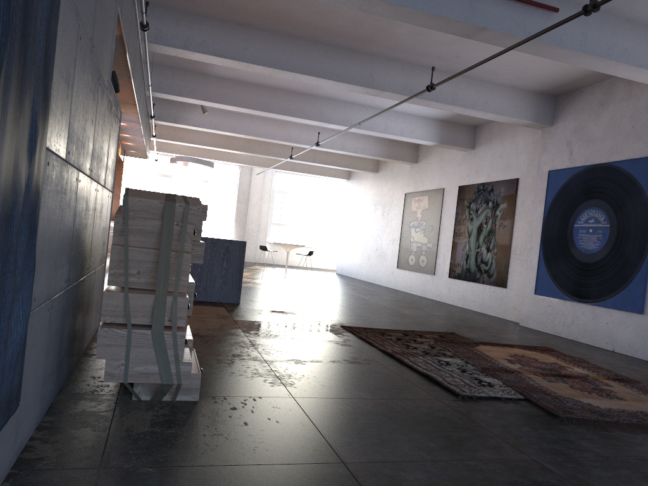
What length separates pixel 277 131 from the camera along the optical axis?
13.9 meters

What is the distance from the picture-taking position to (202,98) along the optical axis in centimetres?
1050

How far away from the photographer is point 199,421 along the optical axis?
3.11 metres

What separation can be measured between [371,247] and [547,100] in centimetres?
900

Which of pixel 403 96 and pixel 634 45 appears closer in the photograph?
pixel 634 45

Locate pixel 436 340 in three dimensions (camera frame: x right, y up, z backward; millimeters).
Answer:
(1095, -1042, -6879)

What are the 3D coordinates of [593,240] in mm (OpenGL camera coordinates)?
(3670, 216, -8360)

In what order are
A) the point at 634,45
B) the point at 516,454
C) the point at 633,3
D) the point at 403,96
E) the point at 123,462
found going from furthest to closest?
the point at 403,96
the point at 634,45
the point at 633,3
the point at 516,454
the point at 123,462

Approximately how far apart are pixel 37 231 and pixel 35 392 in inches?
32.9

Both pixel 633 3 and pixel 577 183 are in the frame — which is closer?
pixel 633 3

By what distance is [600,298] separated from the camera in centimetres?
813

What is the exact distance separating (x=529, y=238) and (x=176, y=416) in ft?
26.1

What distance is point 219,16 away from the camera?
7.59 m

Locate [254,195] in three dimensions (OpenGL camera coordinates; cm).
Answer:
(-370, 237, -2210)

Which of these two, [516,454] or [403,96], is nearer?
[516,454]

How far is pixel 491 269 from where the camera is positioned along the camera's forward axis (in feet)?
36.9

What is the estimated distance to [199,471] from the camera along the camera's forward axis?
8.10ft

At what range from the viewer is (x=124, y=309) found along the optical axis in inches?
125

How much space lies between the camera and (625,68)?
6523mm

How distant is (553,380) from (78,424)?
400 cm

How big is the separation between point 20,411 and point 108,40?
2.74 meters

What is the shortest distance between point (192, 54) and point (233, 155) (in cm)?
1161

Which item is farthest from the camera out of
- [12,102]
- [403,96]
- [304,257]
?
[304,257]
